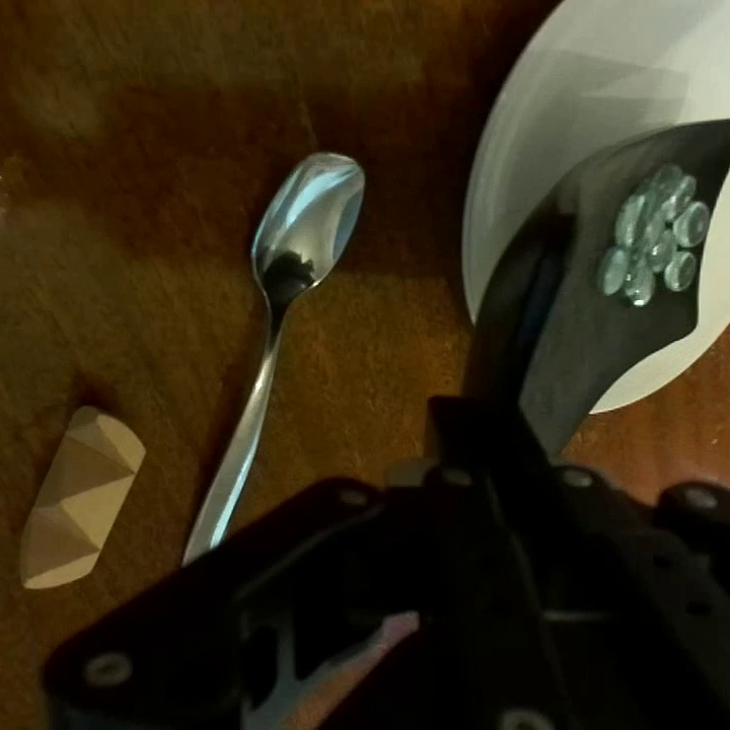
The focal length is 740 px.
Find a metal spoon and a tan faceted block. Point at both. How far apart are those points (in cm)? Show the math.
Metal spoon: at (294, 267), depth: about 29.7 cm
Tan faceted block: at (81, 503), depth: about 28.0 cm
Offset across the image: about 12.1 cm
Depth offset = 29.7 - 28.0 = 1.7 cm
Straight-line distance = sqrt(offset across the image^2 + depth offset^2) = sqrt(12.1^2 + 1.7^2) = 12.2 cm
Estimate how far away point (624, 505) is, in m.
0.12
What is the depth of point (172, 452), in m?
0.32
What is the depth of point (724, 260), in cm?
40.7
